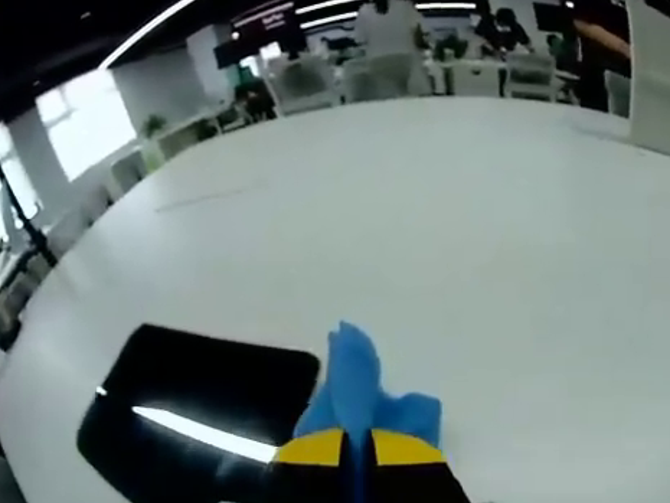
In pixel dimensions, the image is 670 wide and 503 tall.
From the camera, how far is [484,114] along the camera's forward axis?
610 mm

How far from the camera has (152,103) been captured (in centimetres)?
464.0

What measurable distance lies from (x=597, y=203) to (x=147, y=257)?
2.100 feet

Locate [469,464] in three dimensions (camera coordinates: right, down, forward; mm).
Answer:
(73, 113, 123)

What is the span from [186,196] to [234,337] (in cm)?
46.1

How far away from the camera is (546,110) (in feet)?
2.078

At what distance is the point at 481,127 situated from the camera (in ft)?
1.740

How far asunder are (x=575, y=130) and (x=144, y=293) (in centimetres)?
86.7

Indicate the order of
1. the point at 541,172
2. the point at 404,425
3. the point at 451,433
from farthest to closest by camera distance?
1. the point at 541,172
2. the point at 451,433
3. the point at 404,425

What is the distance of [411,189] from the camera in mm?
368

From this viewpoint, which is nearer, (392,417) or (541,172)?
(392,417)

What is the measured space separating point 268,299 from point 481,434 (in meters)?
0.205

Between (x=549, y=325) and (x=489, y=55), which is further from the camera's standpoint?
(x=489, y=55)

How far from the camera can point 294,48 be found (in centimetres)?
185.1

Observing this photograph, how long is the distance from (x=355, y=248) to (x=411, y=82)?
1.865 m

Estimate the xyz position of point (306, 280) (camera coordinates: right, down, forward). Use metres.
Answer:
(-0.026, 0.026, 0.276)

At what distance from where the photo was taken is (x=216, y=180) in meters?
0.603

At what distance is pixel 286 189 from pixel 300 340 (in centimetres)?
28.8

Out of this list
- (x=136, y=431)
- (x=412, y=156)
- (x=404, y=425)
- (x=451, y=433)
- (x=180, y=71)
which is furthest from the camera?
(x=180, y=71)

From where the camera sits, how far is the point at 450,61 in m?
2.356

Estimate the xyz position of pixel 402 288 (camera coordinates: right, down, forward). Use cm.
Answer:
(5.5, 3.0, 24.0)

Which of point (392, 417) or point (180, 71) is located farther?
point (180, 71)

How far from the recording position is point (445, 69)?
229.9 cm
